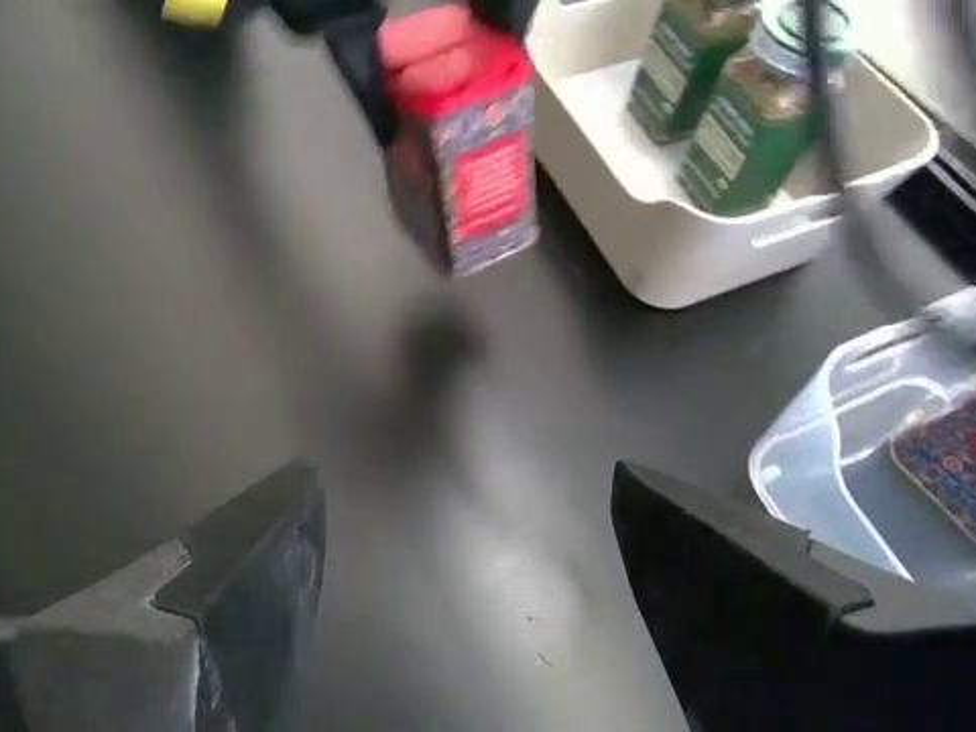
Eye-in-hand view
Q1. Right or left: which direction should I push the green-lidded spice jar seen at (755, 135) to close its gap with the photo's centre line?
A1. left

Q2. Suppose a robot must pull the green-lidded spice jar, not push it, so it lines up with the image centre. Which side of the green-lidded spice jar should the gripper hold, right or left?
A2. left

